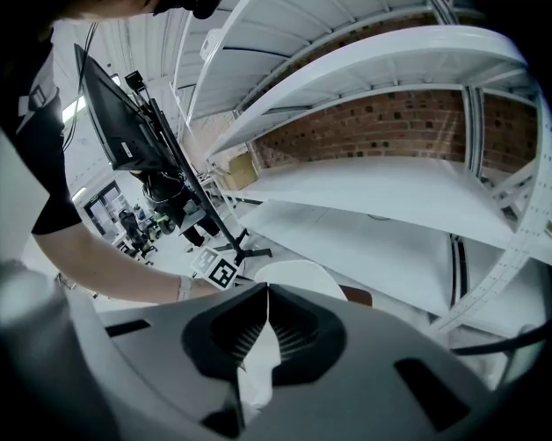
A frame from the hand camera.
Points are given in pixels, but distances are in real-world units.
Between pixel (323,242) and pixel (294,208), how far is it?
Answer: 58.8 cm
Could you estimate how far pixel (294,208) is from the camera?
Answer: 138.2 cm
What's the distance from my viewpoint to pixel (320,115)?
Answer: 82.9 cm
Give me the range from the camera to pixel (210,168).
Answer: 132.7 cm
nearer the camera? pixel (207,254) or pixel (250,338)
Answer: pixel (250,338)
Can you tell if pixel (323,242) is closer to the camera than pixel (207,288)?
Answer: nope
What is the direct line distance between pixel (207,288) and pixel (320,115)?
Answer: 121.4 cm
